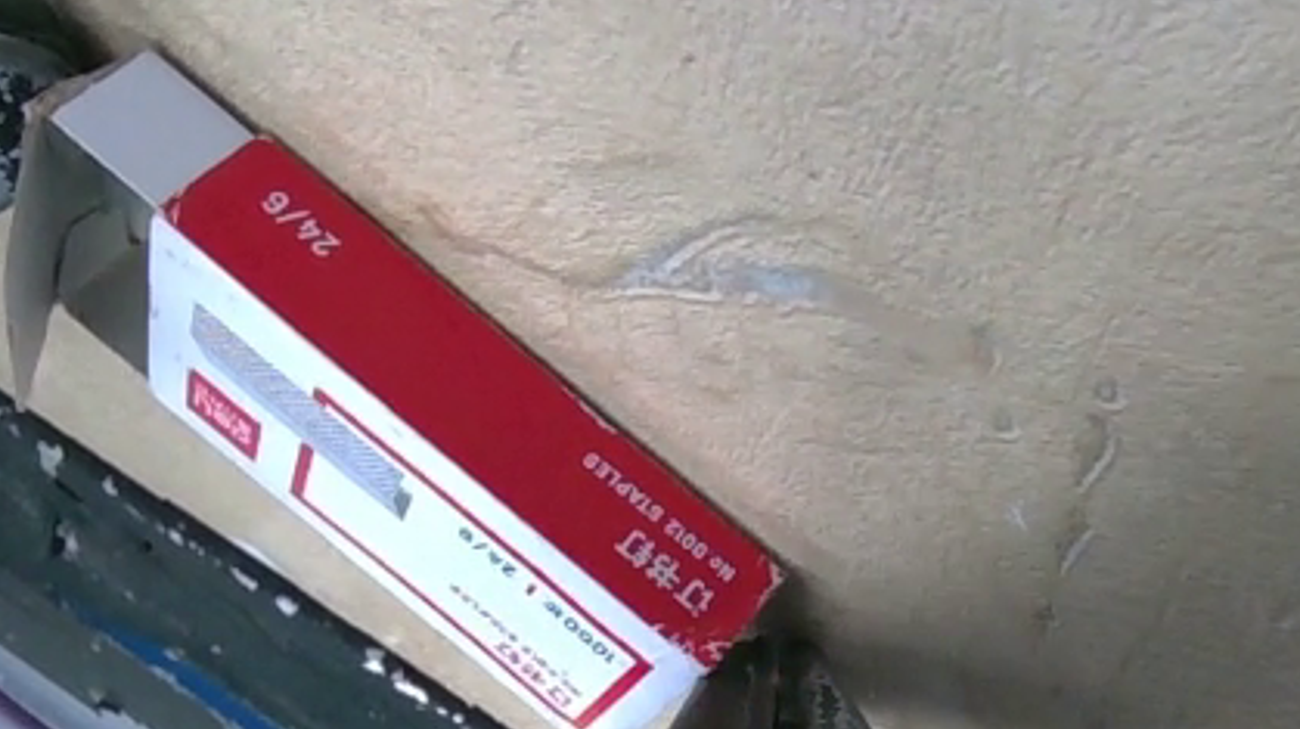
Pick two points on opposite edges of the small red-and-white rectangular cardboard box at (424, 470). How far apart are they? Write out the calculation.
Physical size ≈ 8.3 cm
Endpoints: (23, 177), (702, 673)
Size in pixels = √((702 − 23)² + (673 − 177)²) = 841 px
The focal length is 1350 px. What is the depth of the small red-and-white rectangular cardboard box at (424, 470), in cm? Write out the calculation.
Distance from the camera = focal length × physical size / size in pixels = 1350 × 8.3 / 841 = 13.3 cm
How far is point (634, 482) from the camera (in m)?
0.133
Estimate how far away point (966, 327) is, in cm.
10.2
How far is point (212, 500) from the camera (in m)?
0.212
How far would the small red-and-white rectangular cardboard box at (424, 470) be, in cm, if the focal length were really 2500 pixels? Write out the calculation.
Distance from the camera = focal length × physical size / size in pixels = 2500 × 8.3 / 841 = 24.7 cm
